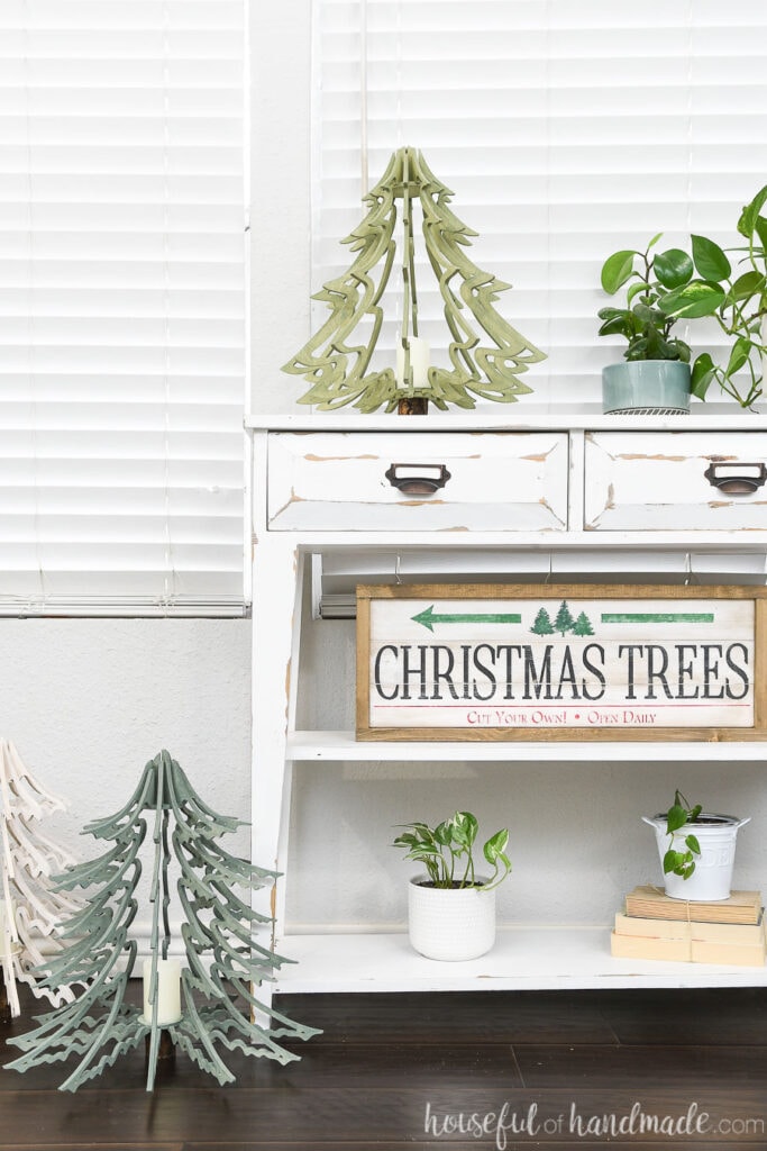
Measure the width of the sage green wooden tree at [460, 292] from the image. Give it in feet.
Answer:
1.1 feet
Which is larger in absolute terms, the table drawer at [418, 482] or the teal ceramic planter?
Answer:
the table drawer
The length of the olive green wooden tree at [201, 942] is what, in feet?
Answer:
1.3 feet
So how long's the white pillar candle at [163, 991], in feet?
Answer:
0.3 feet
